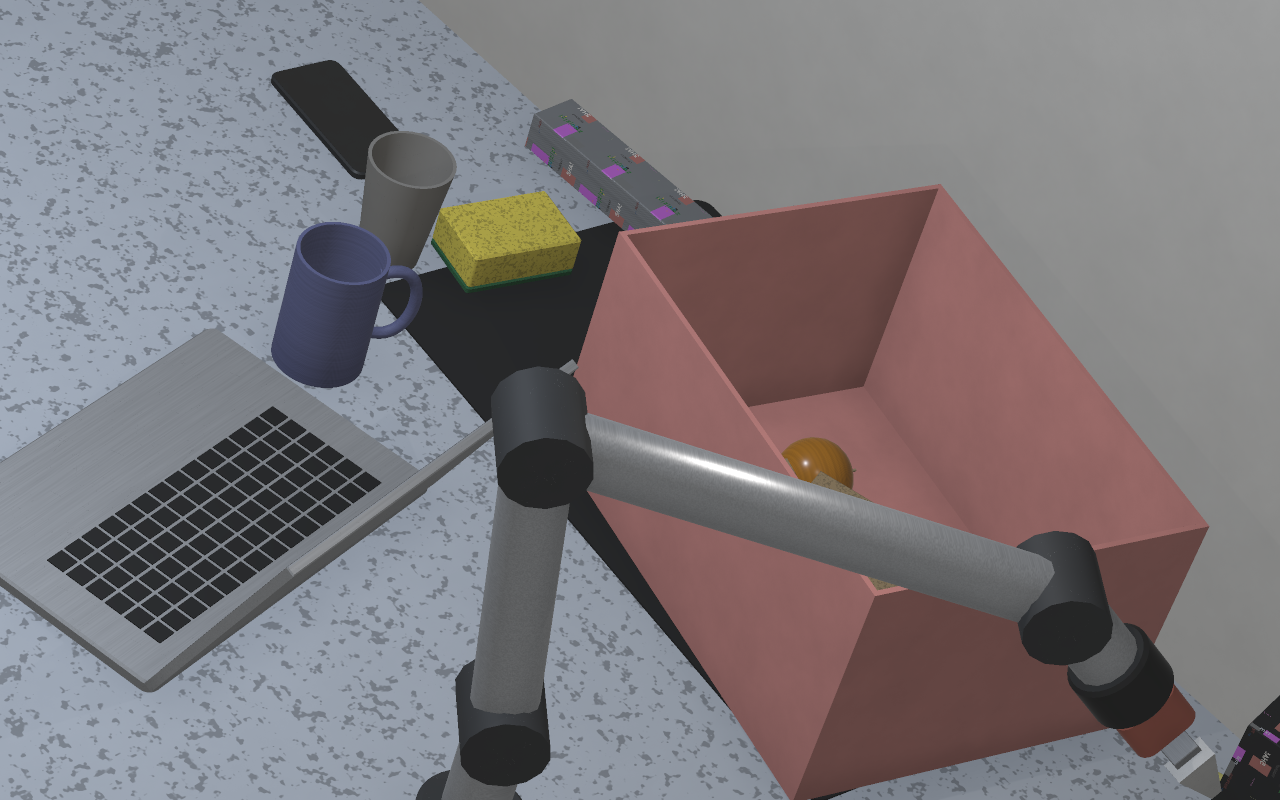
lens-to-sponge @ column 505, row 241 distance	10.8 ft
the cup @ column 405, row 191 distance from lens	10.6 ft
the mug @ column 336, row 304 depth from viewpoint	10.2 ft
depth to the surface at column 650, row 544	10.1 ft
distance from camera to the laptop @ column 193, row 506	9.9 ft
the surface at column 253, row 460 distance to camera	10.1 ft
